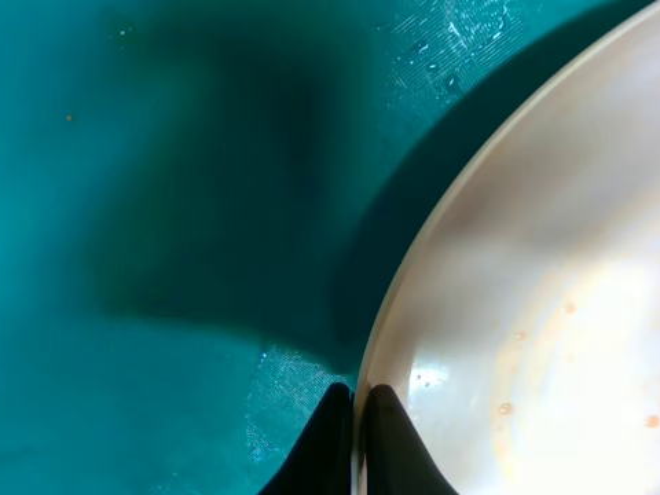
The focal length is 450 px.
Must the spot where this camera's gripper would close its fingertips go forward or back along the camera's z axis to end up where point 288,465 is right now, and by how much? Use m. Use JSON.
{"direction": "back", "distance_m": 0.033}

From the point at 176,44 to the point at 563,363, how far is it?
0.343 ft

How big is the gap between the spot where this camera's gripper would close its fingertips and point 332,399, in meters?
0.013

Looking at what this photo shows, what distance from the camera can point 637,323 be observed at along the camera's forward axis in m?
0.096

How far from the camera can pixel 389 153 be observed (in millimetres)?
88

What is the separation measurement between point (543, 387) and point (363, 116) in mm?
74

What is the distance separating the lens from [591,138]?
0.084 m

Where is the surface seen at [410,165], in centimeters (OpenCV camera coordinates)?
(1.6, -1.6, 8.8)

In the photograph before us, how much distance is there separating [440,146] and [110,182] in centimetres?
6.5

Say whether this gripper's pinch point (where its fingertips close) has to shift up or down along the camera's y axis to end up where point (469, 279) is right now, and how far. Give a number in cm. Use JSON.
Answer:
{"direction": "up", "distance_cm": 2.7}

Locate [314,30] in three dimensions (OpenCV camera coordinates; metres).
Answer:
(-0.003, -0.039, 0.082)

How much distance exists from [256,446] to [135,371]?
35 millimetres

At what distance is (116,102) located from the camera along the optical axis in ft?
0.281

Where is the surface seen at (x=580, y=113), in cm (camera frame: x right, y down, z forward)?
(4.8, -2.6, 8.2)

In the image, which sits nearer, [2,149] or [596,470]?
[2,149]

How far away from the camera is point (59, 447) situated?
112 mm

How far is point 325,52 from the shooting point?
0.271 ft

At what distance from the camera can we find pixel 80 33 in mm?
82

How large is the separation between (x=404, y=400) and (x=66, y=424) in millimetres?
81

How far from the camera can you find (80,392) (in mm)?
107

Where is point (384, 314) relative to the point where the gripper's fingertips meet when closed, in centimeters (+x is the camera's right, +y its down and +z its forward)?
(0.6, -2.0, 0.1)

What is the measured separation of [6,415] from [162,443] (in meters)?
0.036

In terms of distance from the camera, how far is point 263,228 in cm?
9.4
